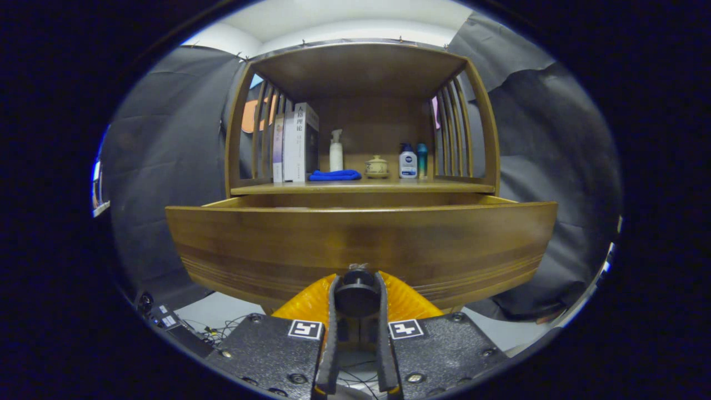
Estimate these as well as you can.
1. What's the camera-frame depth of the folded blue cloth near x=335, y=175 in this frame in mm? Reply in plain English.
The camera is 485 millimeters from the folded blue cloth near x=335, y=175.
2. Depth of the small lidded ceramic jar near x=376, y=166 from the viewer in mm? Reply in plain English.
I'd estimate 544 millimeters.
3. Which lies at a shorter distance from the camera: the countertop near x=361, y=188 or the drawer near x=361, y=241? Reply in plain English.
The drawer, I think.
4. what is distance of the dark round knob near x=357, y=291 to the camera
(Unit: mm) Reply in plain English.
Roughly 100 millimeters from the viewpoint.
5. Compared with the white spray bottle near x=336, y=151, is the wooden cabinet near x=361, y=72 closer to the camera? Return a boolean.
True
